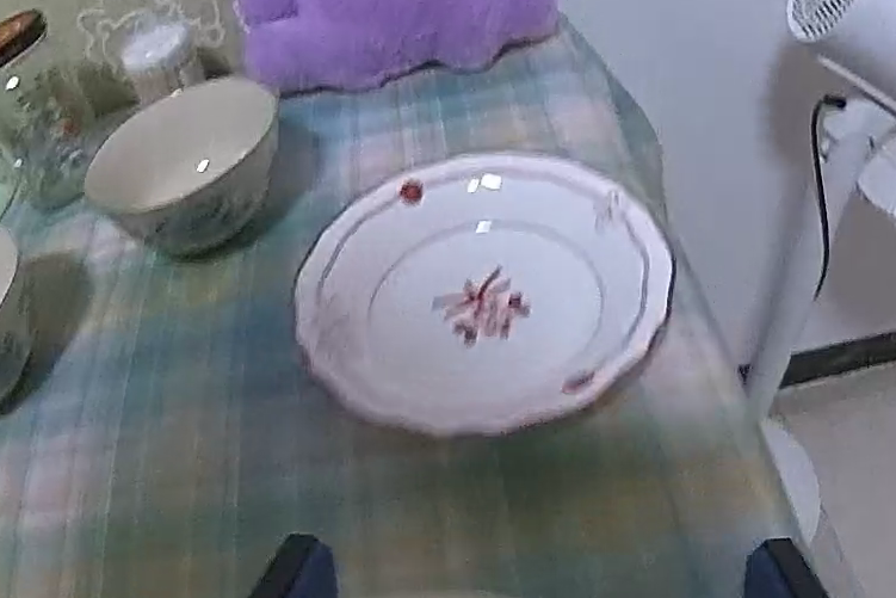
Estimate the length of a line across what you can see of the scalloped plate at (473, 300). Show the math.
Real span ≈ 17.4 cm
Edge pixels: (295, 294), (669, 294)
Span in pixels = 669 − 295 = 374 px
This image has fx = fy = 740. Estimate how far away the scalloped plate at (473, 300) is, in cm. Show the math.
Distance from the camera = focal length × real span ÷ span in pixels = 740 × 17.4 ÷ 374 = 34.4 cm
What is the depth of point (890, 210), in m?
0.55
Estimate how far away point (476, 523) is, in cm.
29.6
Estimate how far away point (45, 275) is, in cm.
42.0
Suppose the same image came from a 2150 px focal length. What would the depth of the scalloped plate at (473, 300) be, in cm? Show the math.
Distance from the camera = focal length × real span ÷ span in pixels = 2150 × 17.4 ÷ 374 = 100.0 cm
